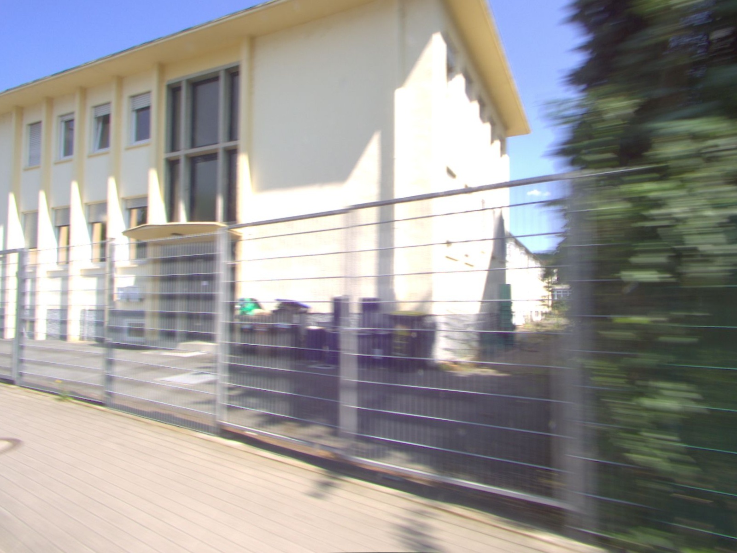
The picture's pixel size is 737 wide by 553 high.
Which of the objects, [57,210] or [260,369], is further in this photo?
[57,210]

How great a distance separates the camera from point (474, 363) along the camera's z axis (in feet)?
29.8

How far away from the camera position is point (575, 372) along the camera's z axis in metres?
8.06

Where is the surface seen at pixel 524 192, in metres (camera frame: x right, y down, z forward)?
(0.99, -0.51, 2.83)

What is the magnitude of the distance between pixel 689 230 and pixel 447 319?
6.63m

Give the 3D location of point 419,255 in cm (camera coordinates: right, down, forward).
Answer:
(99, -38, 868)

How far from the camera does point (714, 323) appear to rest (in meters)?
2.30

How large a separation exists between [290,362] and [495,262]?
24.2ft

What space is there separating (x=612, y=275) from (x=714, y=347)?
103 cm

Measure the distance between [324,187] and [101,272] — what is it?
7458mm

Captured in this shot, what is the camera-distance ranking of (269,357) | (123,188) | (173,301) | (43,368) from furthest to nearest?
(123,188) > (173,301) > (269,357) > (43,368)

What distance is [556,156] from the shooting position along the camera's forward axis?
3.87 m

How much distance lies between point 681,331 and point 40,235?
55.5ft

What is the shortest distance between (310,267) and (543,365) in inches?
206

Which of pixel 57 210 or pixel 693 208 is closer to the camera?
pixel 693 208

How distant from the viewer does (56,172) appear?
556 inches

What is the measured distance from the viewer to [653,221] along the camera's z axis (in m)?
2.40

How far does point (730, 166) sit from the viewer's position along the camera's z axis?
104 inches

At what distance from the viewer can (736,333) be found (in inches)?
87.4

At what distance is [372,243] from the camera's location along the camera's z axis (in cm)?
915

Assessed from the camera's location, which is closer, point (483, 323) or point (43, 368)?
point (43, 368)

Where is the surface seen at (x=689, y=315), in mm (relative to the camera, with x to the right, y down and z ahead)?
(1696, 201, 2332)

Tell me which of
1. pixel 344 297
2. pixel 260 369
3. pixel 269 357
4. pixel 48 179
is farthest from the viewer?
pixel 48 179
